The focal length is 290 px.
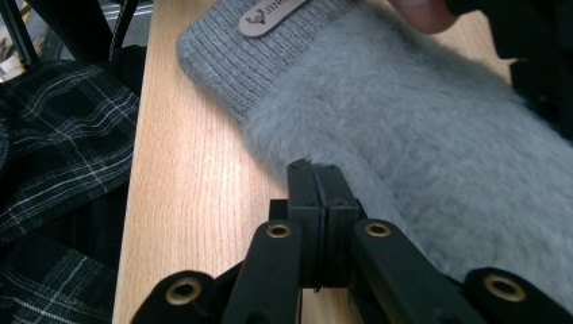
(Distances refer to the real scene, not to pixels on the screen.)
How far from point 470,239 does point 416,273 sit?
0.154 ft

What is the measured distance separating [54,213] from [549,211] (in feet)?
0.82

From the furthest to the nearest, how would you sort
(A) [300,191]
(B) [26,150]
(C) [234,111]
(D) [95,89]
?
(D) [95,89] > (B) [26,150] > (C) [234,111] > (A) [300,191]

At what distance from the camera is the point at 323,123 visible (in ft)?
0.38

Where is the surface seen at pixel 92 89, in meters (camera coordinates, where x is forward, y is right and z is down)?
(0.248, -0.164, -0.062)

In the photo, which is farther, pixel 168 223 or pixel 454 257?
pixel 168 223

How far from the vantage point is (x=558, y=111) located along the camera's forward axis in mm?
113

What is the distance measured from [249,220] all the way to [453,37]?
14.3 centimetres

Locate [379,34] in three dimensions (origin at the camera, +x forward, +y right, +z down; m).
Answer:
(0.141, 0.045, -0.062)

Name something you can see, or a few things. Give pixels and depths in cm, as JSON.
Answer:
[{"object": "mitten", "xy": [418, 135], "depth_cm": 10.3}, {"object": "plaid sleeve", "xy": [54, 135], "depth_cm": 21.9}]

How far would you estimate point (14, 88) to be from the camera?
0.801ft

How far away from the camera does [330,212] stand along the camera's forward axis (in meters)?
0.08

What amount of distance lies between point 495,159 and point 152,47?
17.1 cm

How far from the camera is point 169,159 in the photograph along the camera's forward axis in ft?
0.44

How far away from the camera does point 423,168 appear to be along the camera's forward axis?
98 millimetres

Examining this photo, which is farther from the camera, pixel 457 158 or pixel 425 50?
pixel 425 50

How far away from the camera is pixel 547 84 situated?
11.5 centimetres

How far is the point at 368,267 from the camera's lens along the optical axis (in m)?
0.06
